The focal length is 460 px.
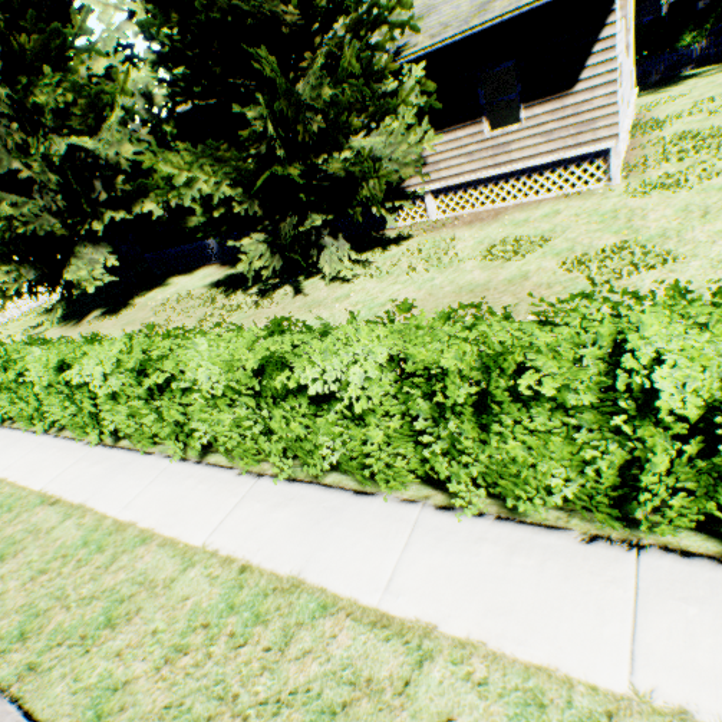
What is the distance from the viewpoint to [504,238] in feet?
37.3

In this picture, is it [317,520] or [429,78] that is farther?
[429,78]

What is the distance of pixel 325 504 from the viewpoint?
16.4ft

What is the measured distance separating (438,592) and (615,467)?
169 cm

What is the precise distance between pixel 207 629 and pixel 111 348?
14.7 feet

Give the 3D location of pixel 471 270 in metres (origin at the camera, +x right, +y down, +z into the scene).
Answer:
(2.35, -1.94, 10.22)

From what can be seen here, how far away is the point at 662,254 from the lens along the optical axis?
816cm

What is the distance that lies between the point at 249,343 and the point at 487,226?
31.5 ft

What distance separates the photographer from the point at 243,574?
4433 millimetres

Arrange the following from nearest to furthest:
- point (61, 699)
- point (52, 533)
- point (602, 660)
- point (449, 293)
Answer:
point (602, 660), point (61, 699), point (52, 533), point (449, 293)

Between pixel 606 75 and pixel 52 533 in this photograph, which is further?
pixel 606 75

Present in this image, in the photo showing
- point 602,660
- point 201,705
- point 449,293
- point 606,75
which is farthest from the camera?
point 606,75

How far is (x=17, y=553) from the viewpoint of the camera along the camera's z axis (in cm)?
571

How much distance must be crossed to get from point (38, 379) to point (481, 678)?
26.0 feet

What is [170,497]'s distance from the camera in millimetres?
5891

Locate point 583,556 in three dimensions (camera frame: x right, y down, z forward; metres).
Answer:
(1.74, 1.55, 3.74)

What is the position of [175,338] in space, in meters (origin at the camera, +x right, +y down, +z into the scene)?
(-2.79, -0.33, 6.71)

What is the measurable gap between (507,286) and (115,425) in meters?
7.38

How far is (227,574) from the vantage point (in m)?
4.49

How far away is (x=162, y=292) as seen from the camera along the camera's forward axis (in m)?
18.4

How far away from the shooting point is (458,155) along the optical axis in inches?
543

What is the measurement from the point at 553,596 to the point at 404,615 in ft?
3.73
